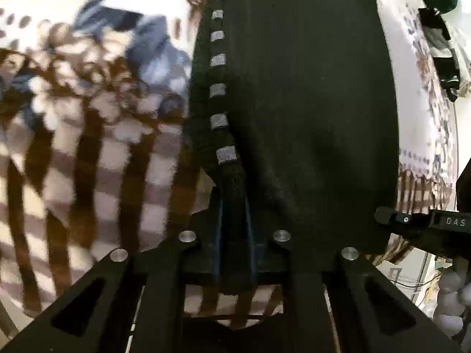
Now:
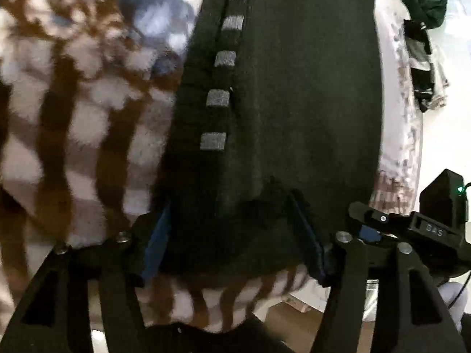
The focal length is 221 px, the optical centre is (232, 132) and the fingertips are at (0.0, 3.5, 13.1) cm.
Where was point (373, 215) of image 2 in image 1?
[396, 218]
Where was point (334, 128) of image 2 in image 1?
[344, 135]
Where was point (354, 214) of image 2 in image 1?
[379, 219]
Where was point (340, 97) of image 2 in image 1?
[346, 103]
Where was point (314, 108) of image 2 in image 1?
[318, 118]
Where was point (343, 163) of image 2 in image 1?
[358, 167]
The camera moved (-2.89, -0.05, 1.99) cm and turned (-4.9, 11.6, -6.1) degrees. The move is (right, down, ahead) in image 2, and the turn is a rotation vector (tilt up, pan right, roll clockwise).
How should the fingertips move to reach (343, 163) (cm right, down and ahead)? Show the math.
In image 1: (358, 167)
Lens distortion: large, but it has little effect on this depth
Without the rotation = (358, 167) rotated by (4.9, -11.6, 6.1) degrees = (300, 155)
Disparity in x = 300 - 343 = -43 px
Pixels from centre = 300 - 232 = 68 px
Depth = (focal length × move right - pixels from centre × move ahead) / disparity = (221 × (-2.89) - 68 × 1.99) / (-43) = (-638.69 - 135.32) / (-43) = -774.01 / (-43) = 18.0 cm
Right of the camera ≈ 9.9 cm
Down from the camera ≈ 2.7 cm
Offset = (right, down, depth) - fingertips = (9.9, 2.7, 18.0) - (0.0, 3.5, 13.1) = (9.9, -0.8, 4.9) cm
Between the fingers? no
